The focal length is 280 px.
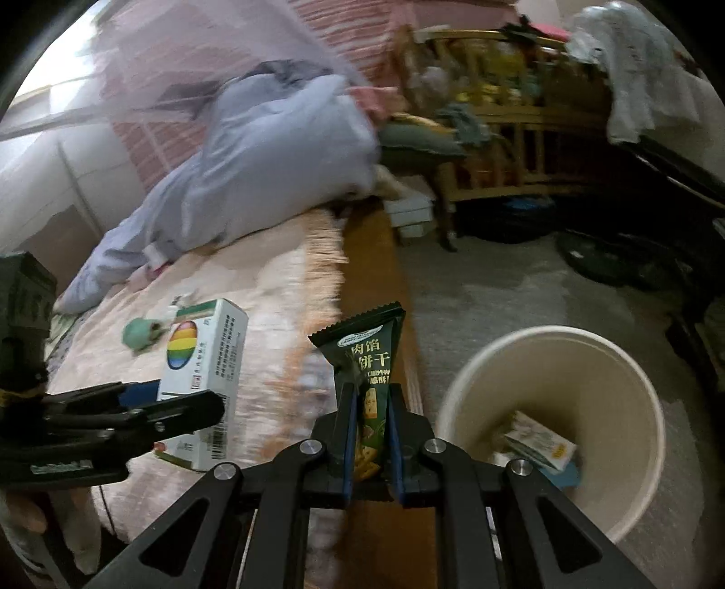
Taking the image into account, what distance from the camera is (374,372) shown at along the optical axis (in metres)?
0.109

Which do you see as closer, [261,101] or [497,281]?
[261,101]

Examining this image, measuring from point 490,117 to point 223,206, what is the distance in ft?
2.749

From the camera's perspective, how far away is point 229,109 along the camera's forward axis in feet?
1.091

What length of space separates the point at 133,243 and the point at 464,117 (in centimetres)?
103.4

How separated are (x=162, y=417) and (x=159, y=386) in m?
0.063

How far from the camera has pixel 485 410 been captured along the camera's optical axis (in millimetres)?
347

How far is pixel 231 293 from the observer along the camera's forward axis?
377 millimetres

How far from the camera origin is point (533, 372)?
0.317 metres

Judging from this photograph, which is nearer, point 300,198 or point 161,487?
point 161,487

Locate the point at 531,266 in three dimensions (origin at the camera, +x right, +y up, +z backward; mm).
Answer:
(599, 197, -865)

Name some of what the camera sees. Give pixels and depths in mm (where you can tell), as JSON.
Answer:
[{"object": "waste bin", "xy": [635, 389]}, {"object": "medicine box", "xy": [206, 362], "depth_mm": 130}, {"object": "bedspread", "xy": [271, 281], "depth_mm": 332}, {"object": "snack wrapper", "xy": [364, 354], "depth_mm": 117}]

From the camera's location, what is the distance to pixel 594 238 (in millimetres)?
800

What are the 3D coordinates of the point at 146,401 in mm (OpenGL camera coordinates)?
(-143, -52, -136)

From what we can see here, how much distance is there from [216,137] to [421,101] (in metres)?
0.699

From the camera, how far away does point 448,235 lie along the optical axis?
100.3 cm

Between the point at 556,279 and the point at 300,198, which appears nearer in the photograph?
the point at 300,198

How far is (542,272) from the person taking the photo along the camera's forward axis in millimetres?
832
